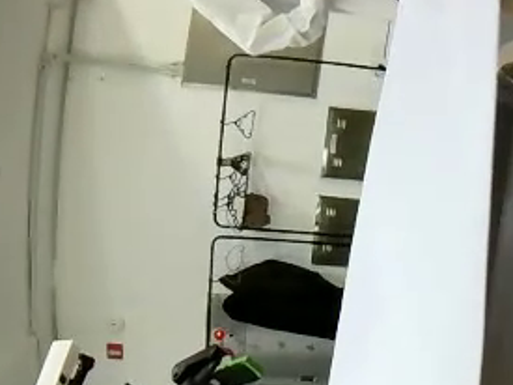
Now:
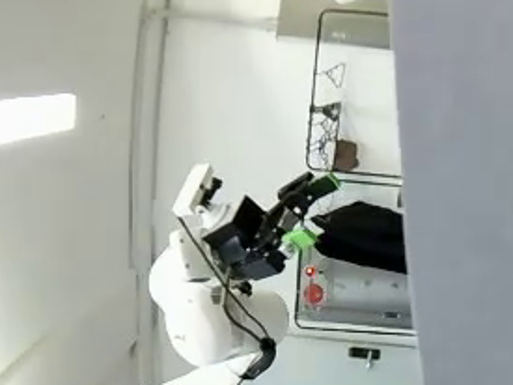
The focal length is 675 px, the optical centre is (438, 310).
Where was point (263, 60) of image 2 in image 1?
[169, 109]
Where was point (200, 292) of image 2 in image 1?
out of view
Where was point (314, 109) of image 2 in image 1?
[222, 161]
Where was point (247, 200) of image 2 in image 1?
out of view
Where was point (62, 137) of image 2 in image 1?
out of view
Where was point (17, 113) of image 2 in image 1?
out of view
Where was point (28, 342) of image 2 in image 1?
out of view
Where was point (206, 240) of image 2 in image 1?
out of view
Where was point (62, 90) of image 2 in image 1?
out of view
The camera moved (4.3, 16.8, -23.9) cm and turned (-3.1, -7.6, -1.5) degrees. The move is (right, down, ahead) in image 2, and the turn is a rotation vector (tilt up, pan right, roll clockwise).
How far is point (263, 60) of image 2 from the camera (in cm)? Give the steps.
In image 1: (169, 109)
Lens distortion: too large to triangulate
Depth ~ 414.0 cm
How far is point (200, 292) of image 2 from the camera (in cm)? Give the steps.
In image 1: out of view, so can't triangulate
Depth ~ 82.2 cm
